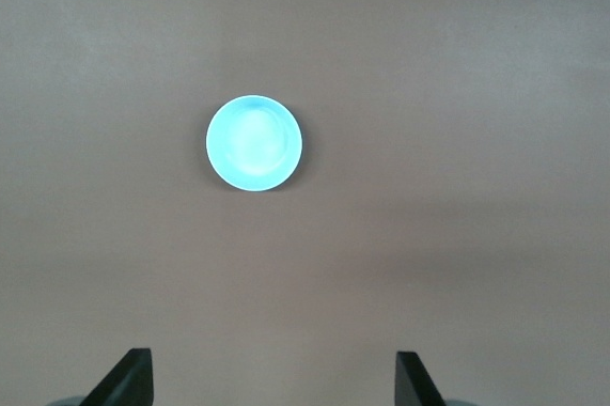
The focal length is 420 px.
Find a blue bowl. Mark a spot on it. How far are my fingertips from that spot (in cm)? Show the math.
Where the fingertips would meet: pixel (277, 360), depth ≈ 16.4 cm
Blue bowl: pixel (253, 133), depth ≈ 56.0 cm
Forward = object depth - fingertip depth = 56.0 - 16.4 = 39.6 cm
Right of the fingertips ≈ -5.9 cm
Down from the fingertips ≈ -16.4 cm
Distance = √(forward² + right² + down²) = √(39.6² + (-5.9)² + (-16.4)²) = 43.3 cm
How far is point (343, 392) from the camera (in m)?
0.665
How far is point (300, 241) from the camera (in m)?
0.602
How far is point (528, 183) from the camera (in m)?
0.598
